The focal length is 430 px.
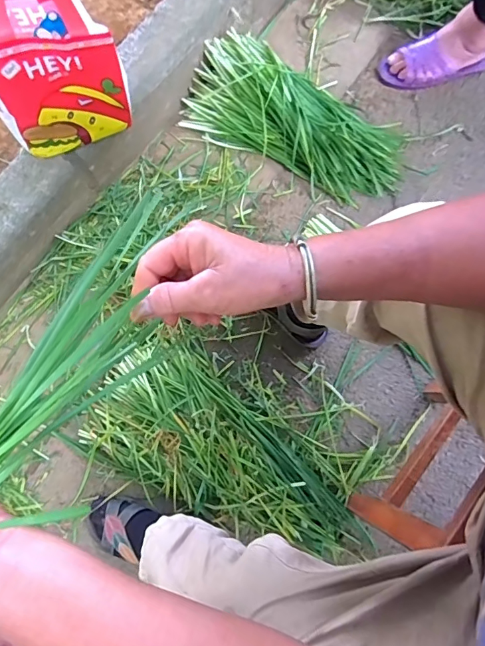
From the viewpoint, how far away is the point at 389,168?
888mm

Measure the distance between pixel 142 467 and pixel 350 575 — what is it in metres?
0.444

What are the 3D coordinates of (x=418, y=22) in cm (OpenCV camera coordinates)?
(37.9, -65.1, 97.6)

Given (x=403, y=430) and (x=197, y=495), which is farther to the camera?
(x=403, y=430)

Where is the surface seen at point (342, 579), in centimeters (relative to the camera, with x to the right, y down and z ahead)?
(8.2, 21.4, 36.7)

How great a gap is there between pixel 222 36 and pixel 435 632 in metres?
0.957

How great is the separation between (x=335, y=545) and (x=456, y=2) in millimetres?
1125

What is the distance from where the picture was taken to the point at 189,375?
2.479 feet

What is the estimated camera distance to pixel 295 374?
80.2 cm

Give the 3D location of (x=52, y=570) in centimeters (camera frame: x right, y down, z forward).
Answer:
(-11.8, 15.4, 26.2)

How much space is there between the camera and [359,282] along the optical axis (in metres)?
0.316

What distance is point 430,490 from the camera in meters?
0.770

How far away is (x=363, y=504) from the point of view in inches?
26.74

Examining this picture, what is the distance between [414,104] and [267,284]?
0.849 metres

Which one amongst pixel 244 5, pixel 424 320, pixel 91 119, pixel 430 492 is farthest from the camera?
pixel 244 5

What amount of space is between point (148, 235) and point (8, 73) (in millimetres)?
338

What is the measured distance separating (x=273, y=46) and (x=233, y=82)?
0.562 feet

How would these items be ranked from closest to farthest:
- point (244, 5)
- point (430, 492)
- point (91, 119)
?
point (91, 119), point (430, 492), point (244, 5)

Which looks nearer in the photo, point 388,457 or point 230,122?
point 388,457

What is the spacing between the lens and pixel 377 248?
1.019ft

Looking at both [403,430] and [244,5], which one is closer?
[403,430]

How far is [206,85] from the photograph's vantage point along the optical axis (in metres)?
0.866

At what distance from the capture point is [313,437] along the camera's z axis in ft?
2.538
